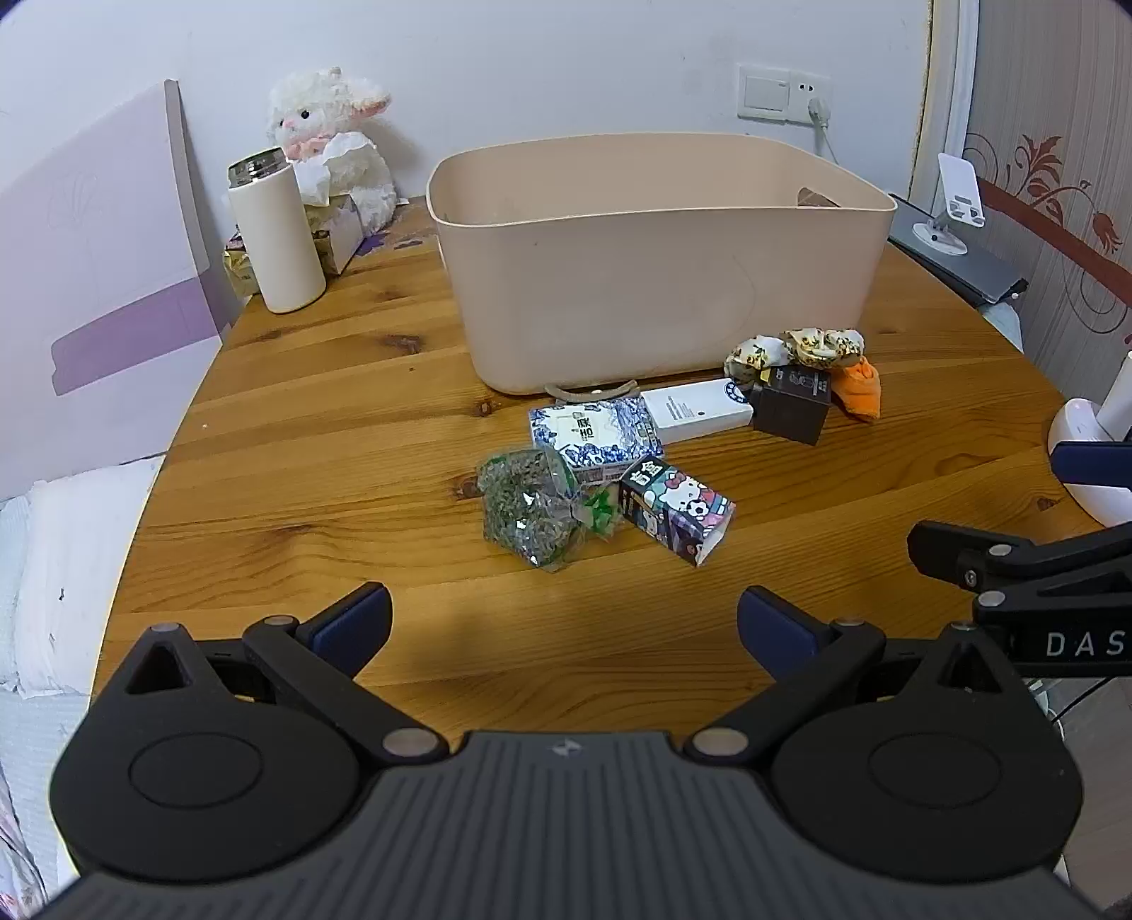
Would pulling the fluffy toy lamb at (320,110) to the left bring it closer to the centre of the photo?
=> No
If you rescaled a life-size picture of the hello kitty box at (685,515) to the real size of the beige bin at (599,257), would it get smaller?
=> No
